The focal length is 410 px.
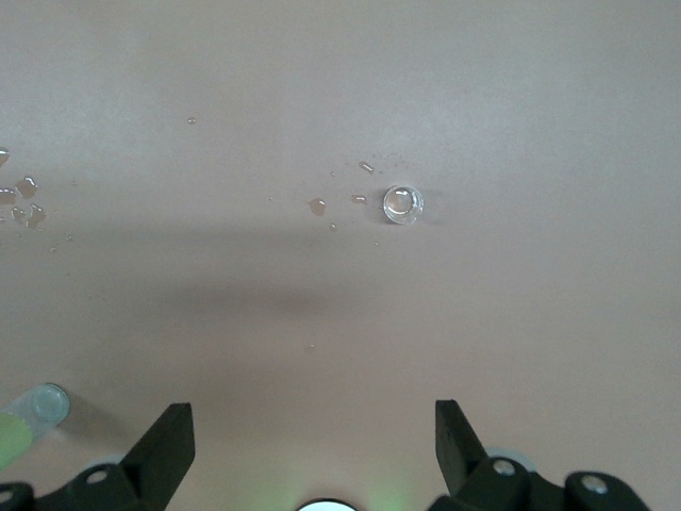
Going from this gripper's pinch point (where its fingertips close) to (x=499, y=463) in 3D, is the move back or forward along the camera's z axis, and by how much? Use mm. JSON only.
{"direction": "back", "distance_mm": 57}

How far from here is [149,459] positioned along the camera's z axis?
0.375 ft

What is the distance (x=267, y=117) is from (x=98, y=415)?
567 mm

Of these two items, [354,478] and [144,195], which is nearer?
[144,195]

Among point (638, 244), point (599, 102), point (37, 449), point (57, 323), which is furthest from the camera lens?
point (37, 449)

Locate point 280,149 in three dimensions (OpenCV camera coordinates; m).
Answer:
(-0.089, -0.153, 0.584)

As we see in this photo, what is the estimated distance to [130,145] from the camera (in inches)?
23.36

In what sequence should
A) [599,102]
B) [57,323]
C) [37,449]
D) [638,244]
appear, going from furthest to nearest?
1. [37,449]
2. [57,323]
3. [638,244]
4. [599,102]

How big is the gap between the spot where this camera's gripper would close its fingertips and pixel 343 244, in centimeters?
45.1

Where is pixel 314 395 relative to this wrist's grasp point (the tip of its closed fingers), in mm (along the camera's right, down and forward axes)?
(-35, 162, 497)

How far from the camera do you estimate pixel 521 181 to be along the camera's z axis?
1.897 feet

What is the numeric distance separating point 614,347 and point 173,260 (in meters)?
0.684

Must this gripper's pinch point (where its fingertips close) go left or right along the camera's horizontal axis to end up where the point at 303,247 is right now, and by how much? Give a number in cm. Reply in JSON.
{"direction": "left", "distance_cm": 4.7}

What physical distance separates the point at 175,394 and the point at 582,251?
0.671m

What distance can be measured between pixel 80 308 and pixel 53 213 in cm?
15.2

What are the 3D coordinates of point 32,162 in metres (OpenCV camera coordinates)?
(-0.461, -0.141, 0.606)

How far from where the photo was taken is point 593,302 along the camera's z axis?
0.609 m

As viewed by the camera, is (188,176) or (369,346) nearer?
(188,176)

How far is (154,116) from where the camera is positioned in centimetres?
58.3

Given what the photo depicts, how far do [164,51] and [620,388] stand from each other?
0.838 metres

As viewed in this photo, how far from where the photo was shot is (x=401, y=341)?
0.635 meters

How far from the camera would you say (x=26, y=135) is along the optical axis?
598 mm

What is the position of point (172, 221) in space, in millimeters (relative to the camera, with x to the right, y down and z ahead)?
(-254, -53, 614)

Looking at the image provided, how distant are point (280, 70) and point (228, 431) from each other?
0.569 meters

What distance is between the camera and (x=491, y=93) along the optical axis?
55.6cm

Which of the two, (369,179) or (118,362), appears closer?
(369,179)

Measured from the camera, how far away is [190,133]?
0.585 m
